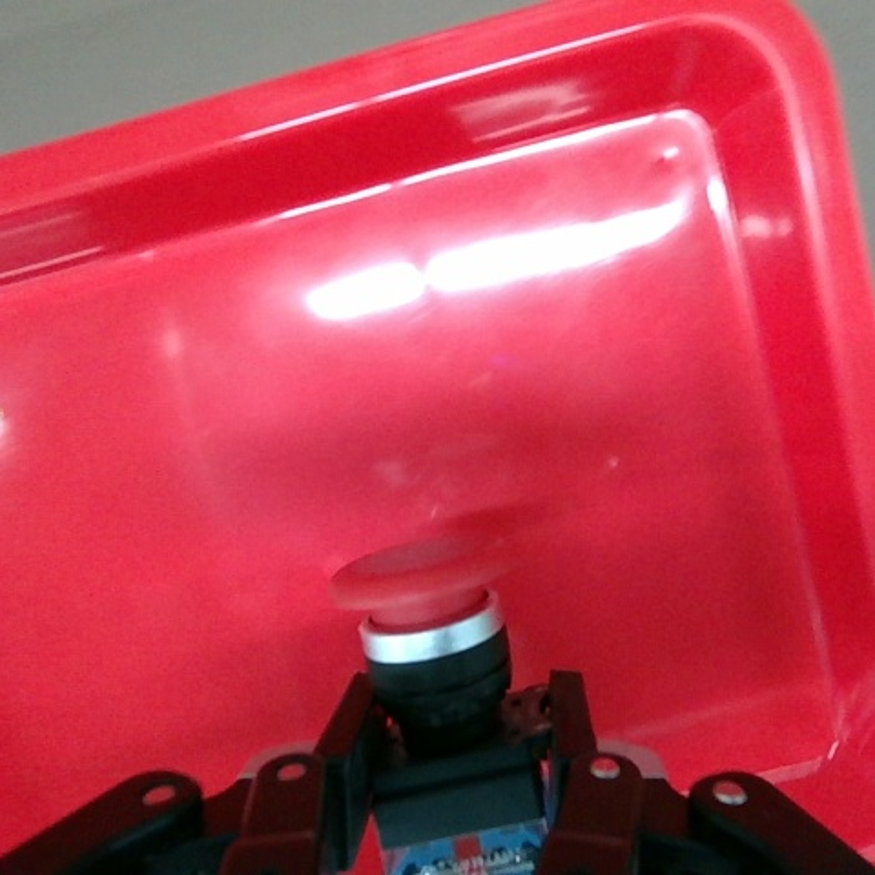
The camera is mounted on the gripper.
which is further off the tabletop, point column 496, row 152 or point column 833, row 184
point column 833, row 184
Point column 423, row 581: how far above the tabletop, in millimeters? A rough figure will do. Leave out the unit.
78
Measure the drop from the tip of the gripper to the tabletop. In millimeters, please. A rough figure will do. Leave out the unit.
59
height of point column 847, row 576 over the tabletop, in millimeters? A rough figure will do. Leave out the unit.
17
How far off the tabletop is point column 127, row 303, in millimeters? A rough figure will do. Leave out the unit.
0
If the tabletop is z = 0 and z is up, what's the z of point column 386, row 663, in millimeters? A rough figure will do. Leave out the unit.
84
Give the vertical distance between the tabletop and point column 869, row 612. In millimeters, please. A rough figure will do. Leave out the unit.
23
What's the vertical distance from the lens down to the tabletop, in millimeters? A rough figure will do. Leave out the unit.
212
